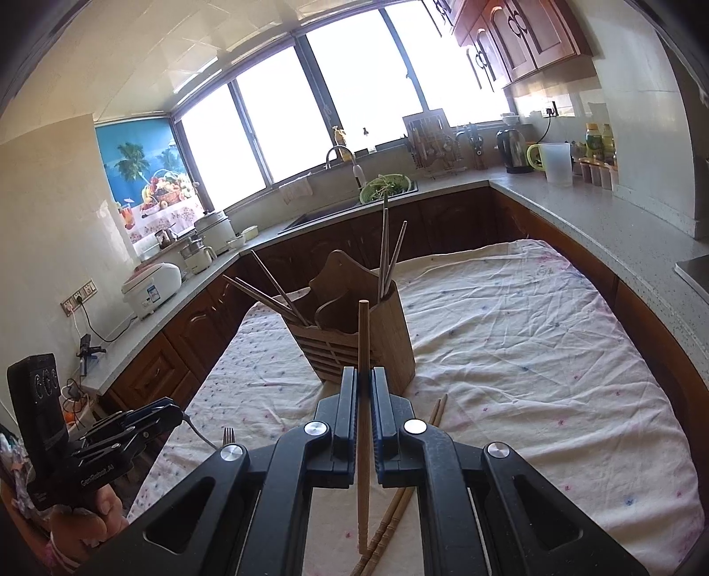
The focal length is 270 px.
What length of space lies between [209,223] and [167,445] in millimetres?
1660

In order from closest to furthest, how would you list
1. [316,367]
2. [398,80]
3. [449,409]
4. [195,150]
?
[449,409] → [316,367] → [398,80] → [195,150]

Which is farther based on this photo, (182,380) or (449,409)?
(182,380)

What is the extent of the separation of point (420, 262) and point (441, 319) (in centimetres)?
19.7

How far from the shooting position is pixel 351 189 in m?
1.713

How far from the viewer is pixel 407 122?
1.347 meters

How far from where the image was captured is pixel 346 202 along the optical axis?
169.3 cm

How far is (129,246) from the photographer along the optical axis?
48.59 inches

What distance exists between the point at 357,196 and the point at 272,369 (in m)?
1.473

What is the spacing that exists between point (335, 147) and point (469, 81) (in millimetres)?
1067

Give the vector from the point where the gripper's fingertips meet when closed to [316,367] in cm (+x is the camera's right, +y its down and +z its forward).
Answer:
(-6.6, 5.7, 26.7)

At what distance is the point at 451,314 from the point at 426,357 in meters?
0.105

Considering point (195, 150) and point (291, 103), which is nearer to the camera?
point (291, 103)

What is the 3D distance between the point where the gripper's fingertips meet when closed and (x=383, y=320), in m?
0.168

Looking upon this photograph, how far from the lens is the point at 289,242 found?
1.417m

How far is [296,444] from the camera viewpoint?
69mm

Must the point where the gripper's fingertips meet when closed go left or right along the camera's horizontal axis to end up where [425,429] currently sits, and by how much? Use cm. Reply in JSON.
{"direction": "right", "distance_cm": 1.8}

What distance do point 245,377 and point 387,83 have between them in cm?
198.4

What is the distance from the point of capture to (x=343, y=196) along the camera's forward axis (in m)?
1.750

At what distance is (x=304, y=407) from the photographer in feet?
1.228

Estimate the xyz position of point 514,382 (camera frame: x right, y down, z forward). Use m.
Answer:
(0.190, 0.096, 0.289)

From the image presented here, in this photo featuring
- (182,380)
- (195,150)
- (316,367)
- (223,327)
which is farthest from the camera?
(195,150)

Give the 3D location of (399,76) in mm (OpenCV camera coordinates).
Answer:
(277, -1587, 1400)

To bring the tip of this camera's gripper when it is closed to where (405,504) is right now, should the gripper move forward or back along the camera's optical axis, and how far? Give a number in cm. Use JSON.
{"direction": "forward", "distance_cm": 8.4}

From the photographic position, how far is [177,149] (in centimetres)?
174.5

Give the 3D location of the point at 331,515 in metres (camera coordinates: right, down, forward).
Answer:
(-0.030, 0.222, 0.222)
